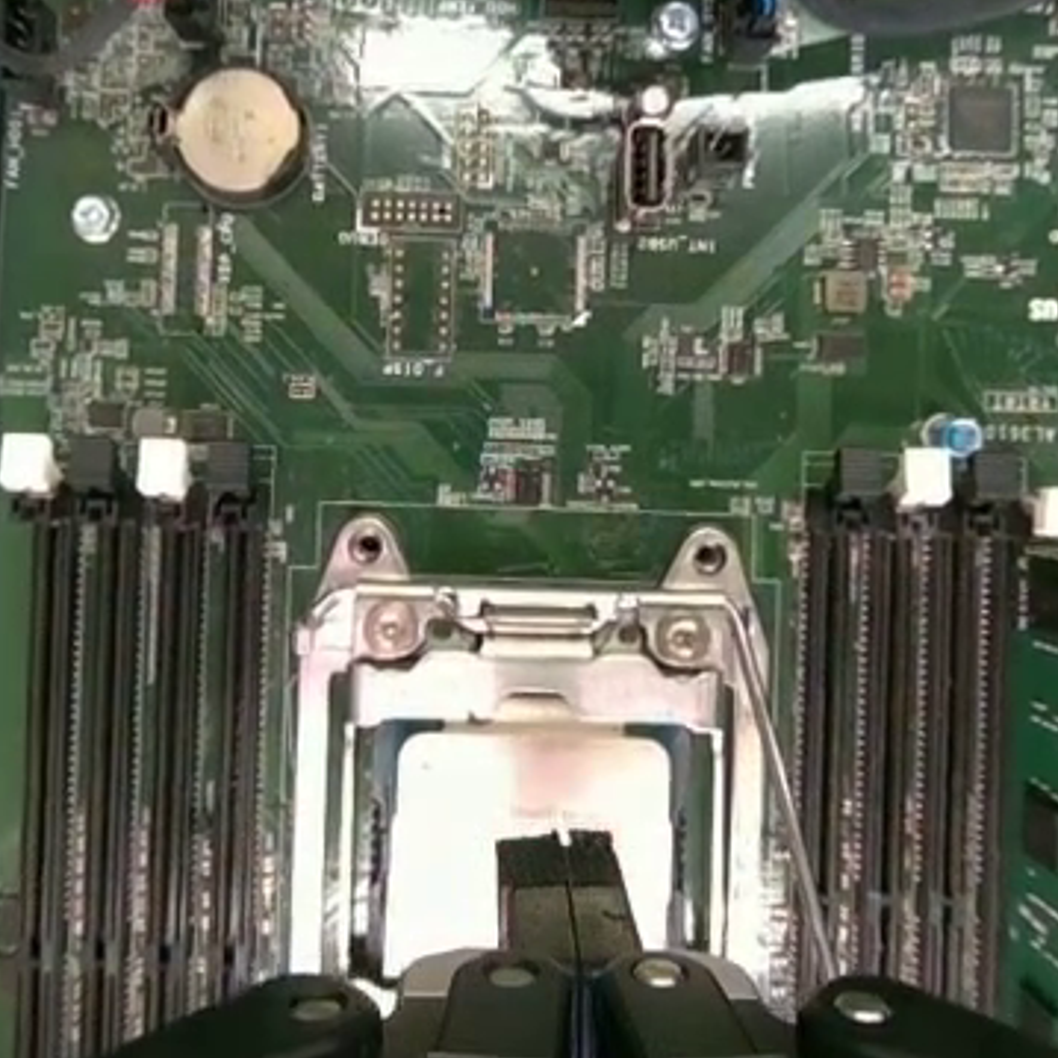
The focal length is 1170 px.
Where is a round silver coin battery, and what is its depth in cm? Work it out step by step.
Location: (231, 137)
Edges: (205, 74), (272, 198)
Apparent span = √((272 - 205)² + (198 - 74)²) = 141 px
Real span ≈ 2.3 cm
Distance from the camera = focal length × real span / apparent span = 1170 × 2.3 / 141 = 19.1 cm
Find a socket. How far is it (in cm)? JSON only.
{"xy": [529, 720], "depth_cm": 18.4}
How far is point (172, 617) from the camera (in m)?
0.187
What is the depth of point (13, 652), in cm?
18.7
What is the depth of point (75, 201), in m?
0.191
